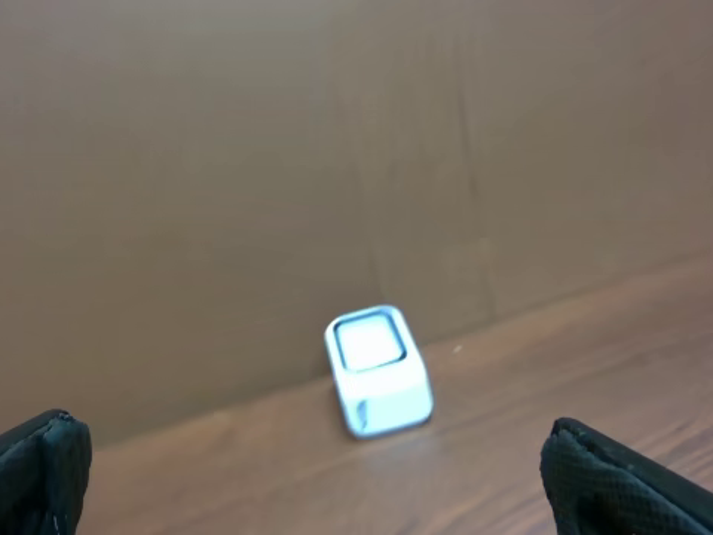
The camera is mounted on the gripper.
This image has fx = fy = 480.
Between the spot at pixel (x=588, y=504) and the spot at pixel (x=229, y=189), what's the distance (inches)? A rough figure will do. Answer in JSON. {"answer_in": 20}
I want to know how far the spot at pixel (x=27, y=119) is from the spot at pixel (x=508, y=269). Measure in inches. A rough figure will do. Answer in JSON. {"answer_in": 24}
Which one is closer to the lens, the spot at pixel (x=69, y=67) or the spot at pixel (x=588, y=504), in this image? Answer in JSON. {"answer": "spot at pixel (x=588, y=504)"}
